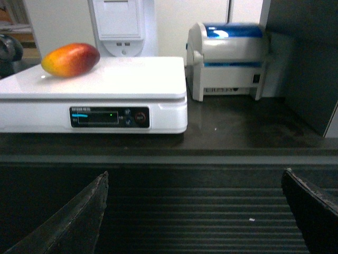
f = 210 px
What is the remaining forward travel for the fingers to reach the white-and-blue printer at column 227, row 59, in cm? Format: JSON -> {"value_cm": 42.0}
